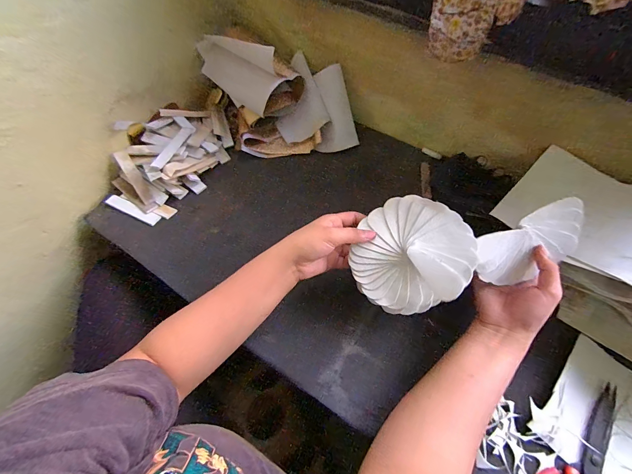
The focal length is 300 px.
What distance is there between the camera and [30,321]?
1.666ft

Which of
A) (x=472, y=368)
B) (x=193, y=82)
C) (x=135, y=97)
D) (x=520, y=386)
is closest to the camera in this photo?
(x=472, y=368)

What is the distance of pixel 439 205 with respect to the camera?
1.180ft

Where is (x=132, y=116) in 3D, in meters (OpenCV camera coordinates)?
(-0.308, -0.201, 0.508)

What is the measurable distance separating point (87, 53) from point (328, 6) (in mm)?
361

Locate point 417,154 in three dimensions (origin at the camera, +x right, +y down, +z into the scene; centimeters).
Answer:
(18.7, -15.2, 55.7)

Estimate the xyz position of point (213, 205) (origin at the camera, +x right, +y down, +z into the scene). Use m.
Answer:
(-0.173, -0.053, 0.509)

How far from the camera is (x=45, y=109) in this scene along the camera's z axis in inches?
15.91

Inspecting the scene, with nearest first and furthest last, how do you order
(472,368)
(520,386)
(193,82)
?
(472,368)
(520,386)
(193,82)

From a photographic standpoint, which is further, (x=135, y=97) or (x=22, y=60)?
(x=135, y=97)

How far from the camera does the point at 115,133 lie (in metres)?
0.499

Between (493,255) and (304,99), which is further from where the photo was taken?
(304,99)

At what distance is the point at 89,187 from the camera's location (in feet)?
1.654

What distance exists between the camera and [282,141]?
1.878ft

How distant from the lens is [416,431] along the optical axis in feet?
1.031

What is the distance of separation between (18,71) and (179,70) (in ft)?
0.787

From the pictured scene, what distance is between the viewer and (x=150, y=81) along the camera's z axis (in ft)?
1.678

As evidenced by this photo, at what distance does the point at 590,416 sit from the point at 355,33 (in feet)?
2.028

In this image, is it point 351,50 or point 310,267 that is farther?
point 351,50

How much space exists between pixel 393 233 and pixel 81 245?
52.6 cm

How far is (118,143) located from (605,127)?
2.352ft

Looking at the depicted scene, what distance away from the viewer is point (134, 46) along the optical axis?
1.534ft

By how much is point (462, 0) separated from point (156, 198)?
0.501m
